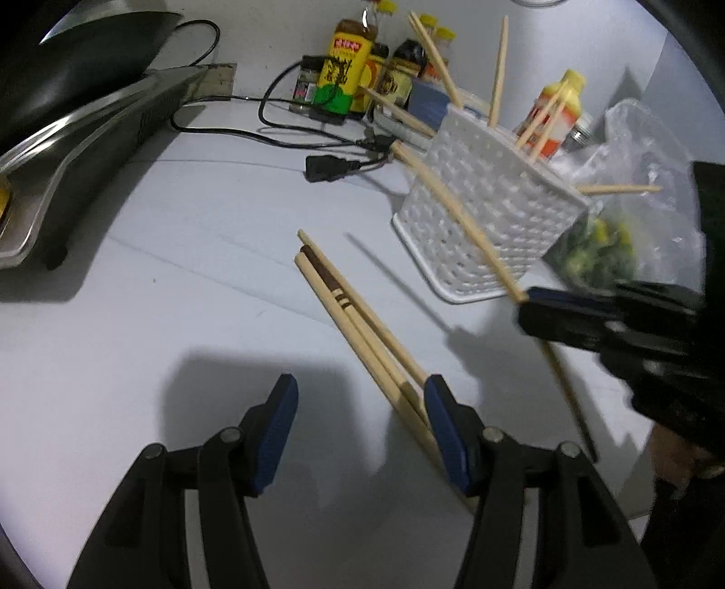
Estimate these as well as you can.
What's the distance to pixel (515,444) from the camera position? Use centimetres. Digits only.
6.6
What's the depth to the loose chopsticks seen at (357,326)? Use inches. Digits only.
6.1
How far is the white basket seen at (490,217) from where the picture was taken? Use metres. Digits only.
0.144
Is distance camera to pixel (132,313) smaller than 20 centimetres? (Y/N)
Y.
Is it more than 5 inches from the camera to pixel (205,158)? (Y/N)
Y.
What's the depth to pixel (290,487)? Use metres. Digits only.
0.101
